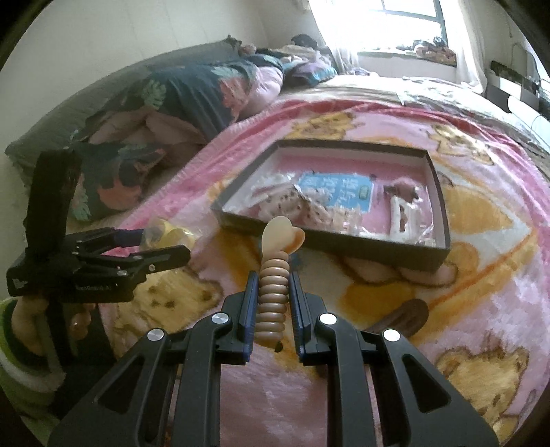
### distance camera the surface at 211,216
34.2 centimeters

### which one is more distant the surface at 296,173 or the surface at 284,182
the surface at 296,173

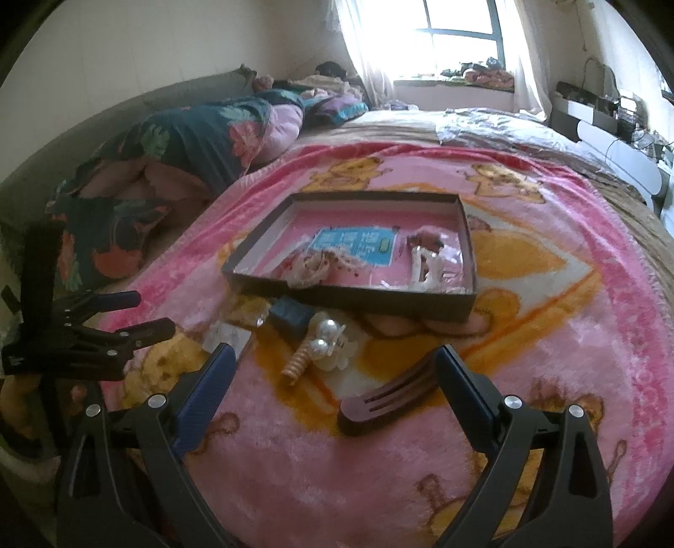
### distance camera the surface at 481,317
23.8 centimeters

### which one is more distant the surface at 383,154 or the surface at 353,302
the surface at 383,154

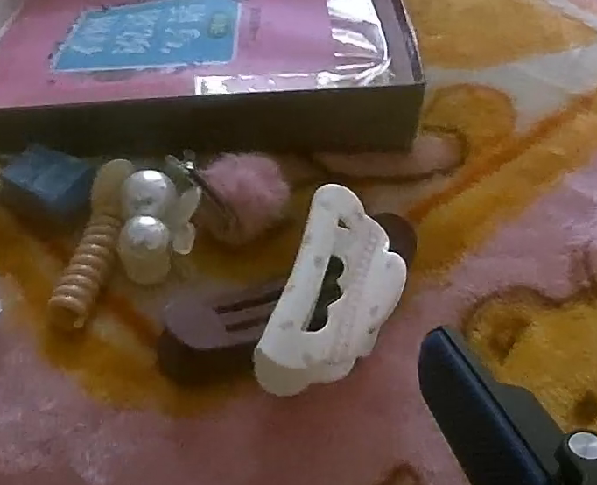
### distance camera the surface at 457,62
30.8 centimeters

### which one is more distant the surface at 466,404 or the surface at 381,105
the surface at 381,105

